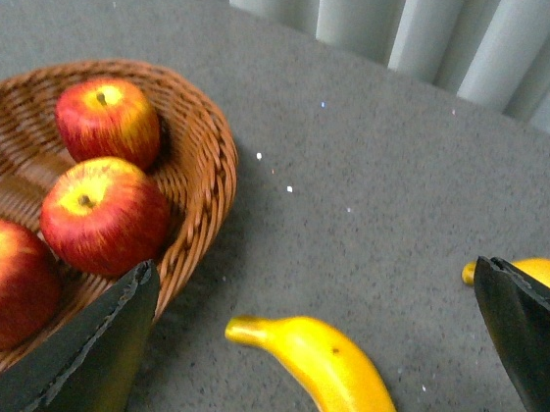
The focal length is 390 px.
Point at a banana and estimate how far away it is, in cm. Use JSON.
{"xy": [319, 355], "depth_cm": 21.2}
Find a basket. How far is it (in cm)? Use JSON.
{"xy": [14, 156], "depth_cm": 31.4}
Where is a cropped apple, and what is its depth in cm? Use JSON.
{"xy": [106, 118], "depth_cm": 26.5}
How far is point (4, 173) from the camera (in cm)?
30.9
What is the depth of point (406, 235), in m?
0.30
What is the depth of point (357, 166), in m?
0.35
